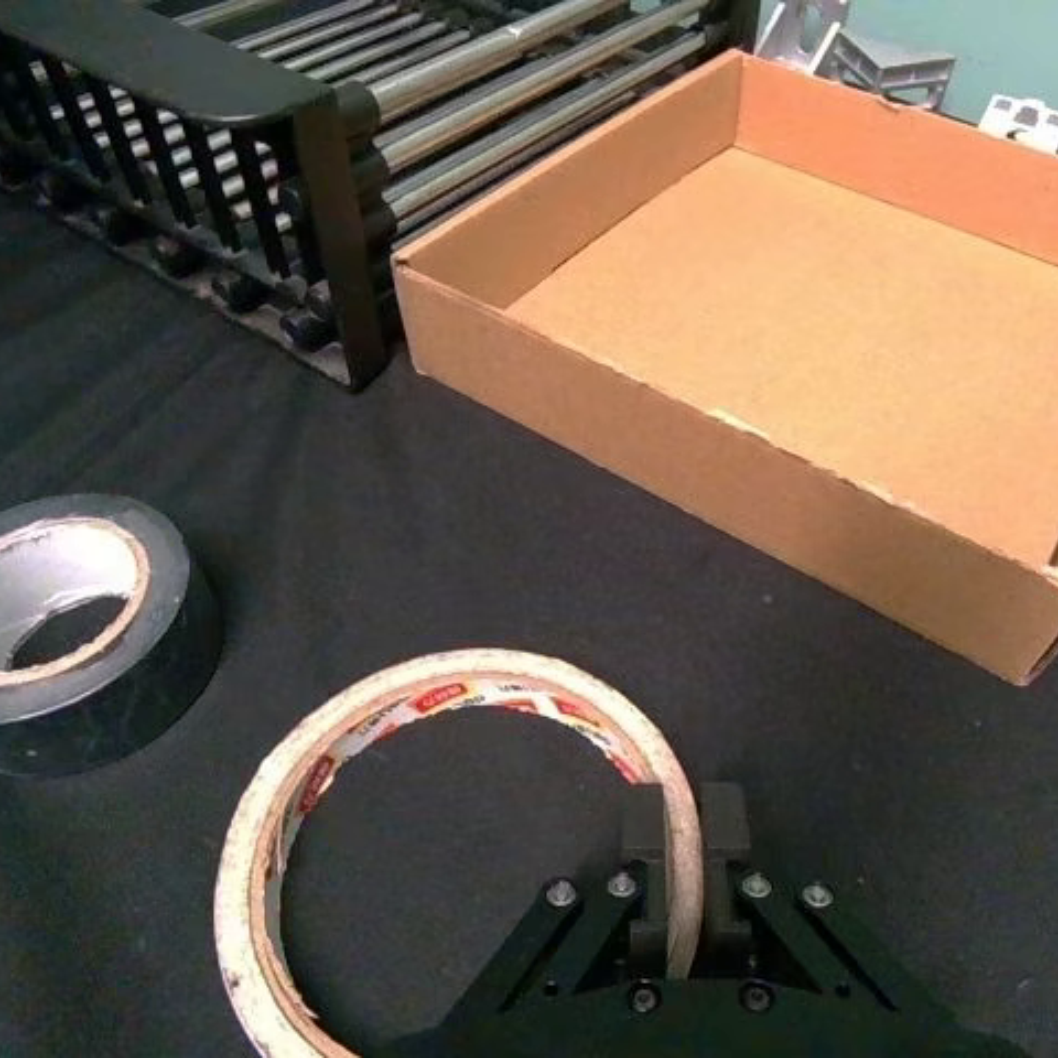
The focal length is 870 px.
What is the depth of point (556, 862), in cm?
17.8
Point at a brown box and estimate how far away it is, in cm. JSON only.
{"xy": [889, 340], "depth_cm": 29.6}
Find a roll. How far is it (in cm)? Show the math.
Pixel: (80, 616)
Edge pixels: (80, 494), (80, 770)
Size in the image = 770 - 494 = 276 px
Actual size ≈ 6.4 cm
Distance = focal length * actual size / size in the image = 870 * 6.4 / 276 = 20.2 cm
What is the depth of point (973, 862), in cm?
18.3
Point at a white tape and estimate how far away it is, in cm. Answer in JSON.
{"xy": [437, 684], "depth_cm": 19.5}
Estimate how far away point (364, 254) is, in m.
0.239
